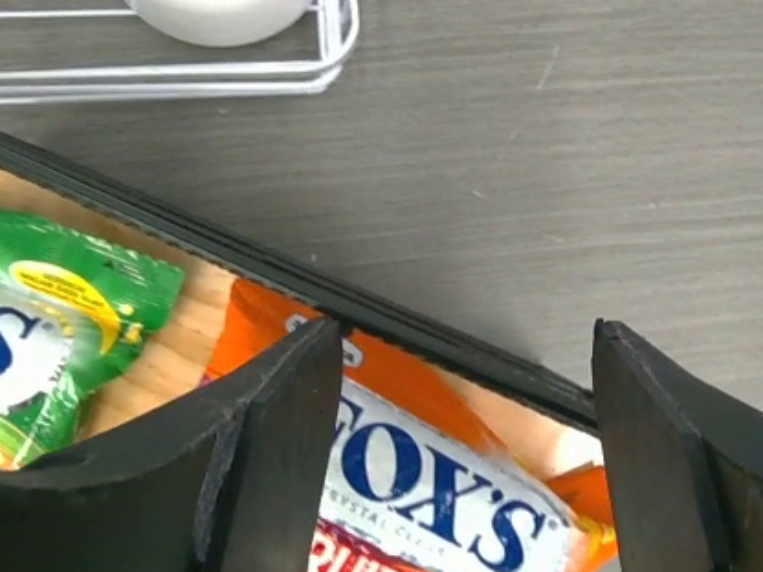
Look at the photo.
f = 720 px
[request] In the approach direction, what's the distance between the fingertips and the green bag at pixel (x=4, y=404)? Measure in inches. Answer in JSON.
[reply] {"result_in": 0.4}
[request] Left or right of the gripper: the green bag? Answer in JSON.
[reply] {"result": "left"}
